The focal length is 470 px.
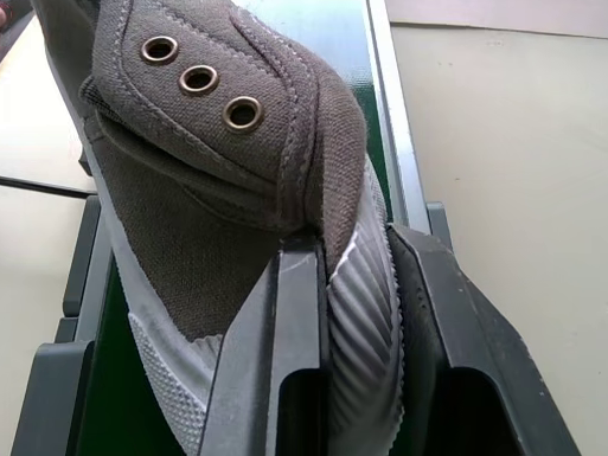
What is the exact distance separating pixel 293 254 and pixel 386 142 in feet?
0.253

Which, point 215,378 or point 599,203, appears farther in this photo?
point 599,203

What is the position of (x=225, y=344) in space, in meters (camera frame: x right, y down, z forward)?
(-0.011, 0.016, 0.065)

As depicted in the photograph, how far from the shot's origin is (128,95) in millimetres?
90

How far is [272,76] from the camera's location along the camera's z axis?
0.294ft

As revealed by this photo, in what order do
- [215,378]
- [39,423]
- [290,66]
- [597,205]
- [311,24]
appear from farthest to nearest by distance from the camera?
[597,205], [311,24], [39,423], [290,66], [215,378]

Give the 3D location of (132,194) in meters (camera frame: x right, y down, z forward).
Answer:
(-0.039, -0.008, 0.107)

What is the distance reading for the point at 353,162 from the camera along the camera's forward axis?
8.2cm

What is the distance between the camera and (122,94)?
90 millimetres

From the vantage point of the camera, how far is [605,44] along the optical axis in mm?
254

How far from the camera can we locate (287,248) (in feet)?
0.261

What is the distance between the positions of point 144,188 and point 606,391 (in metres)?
0.170

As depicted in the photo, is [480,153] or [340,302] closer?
[340,302]

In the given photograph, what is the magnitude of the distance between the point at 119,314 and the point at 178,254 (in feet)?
0.120

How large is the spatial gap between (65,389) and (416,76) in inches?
8.53

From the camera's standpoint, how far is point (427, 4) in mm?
278

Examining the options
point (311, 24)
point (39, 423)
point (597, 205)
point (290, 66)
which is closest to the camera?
point (290, 66)

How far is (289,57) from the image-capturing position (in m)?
0.092

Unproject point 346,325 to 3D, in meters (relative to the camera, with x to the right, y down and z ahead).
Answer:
(0.006, 0.015, 0.070)

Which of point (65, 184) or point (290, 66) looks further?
point (65, 184)

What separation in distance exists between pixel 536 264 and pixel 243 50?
0.154 metres

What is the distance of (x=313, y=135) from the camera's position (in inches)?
3.30
